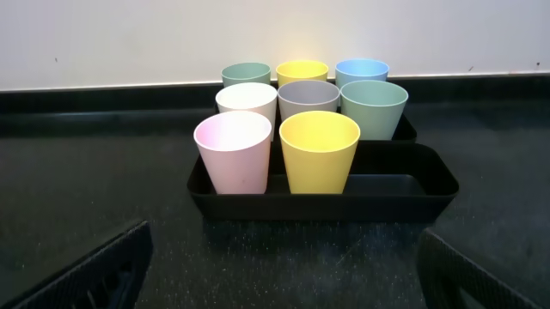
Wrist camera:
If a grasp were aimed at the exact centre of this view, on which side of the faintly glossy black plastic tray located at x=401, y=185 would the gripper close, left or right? left
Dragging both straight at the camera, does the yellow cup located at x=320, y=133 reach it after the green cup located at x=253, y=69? no
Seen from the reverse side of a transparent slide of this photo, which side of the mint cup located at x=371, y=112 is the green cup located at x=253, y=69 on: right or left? right
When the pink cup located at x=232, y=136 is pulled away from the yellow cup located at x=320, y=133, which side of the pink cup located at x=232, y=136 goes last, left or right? right
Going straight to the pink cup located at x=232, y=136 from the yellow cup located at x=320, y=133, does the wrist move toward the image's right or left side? left
